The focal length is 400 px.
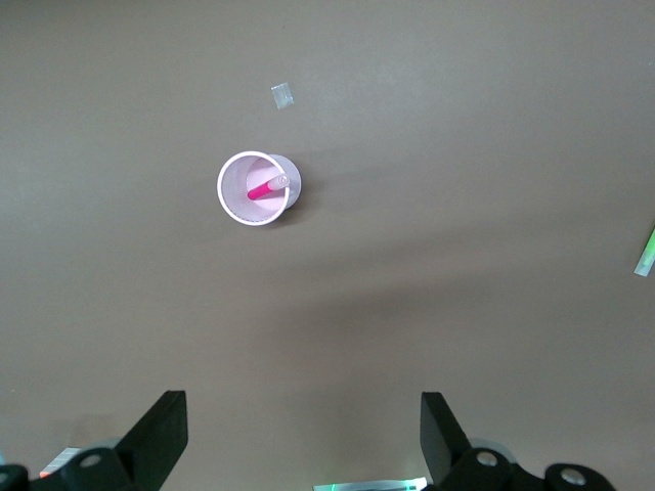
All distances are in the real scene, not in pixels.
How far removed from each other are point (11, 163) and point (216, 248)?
1.148 ft

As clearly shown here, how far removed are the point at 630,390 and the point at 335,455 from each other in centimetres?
47.1

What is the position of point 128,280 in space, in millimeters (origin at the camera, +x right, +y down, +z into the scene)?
(-328, 50, 640)

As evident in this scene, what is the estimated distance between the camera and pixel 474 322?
591 millimetres

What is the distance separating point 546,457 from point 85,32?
94.7 centimetres

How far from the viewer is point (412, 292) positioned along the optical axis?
591 mm

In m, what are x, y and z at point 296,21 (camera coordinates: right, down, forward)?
(-0.046, -0.303, 0.523)

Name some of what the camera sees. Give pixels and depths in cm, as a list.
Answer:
- pink marker [267, 188]: 52.1 cm

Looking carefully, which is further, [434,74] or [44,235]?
[44,235]

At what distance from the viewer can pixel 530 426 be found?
0.620 m

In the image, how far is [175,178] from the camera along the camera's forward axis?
59.2 centimetres

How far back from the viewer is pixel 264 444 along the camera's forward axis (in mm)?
684

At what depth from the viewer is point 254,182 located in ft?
1.888

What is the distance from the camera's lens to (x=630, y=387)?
1.925ft

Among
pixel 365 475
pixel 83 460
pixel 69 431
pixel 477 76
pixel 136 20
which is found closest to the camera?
pixel 83 460

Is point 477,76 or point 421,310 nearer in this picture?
point 477,76

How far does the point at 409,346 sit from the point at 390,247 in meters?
0.160

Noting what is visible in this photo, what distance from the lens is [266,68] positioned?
21.32 inches
